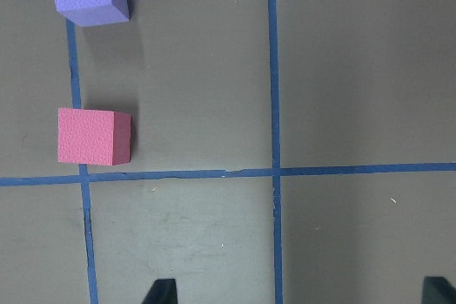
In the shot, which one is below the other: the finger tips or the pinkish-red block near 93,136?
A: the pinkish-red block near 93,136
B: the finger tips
B
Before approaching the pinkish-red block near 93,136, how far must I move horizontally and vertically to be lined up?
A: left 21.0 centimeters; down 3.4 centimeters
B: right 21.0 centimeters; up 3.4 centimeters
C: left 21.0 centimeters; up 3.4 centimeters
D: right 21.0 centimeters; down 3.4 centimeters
C
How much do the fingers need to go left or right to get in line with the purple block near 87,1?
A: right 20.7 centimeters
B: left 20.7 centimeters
B
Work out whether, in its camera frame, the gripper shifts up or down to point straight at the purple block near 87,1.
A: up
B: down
A
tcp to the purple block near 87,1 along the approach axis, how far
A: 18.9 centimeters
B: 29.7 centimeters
B
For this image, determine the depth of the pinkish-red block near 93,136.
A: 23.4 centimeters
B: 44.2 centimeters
B
